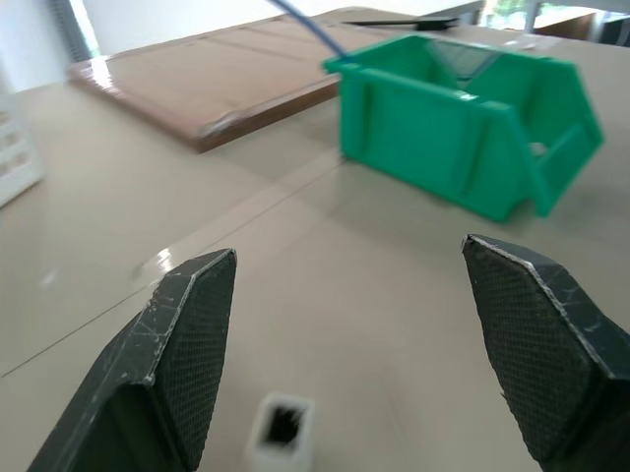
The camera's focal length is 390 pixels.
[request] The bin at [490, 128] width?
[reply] 17.9 centimetres
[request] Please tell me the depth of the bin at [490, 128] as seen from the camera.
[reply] 22.0 centimetres
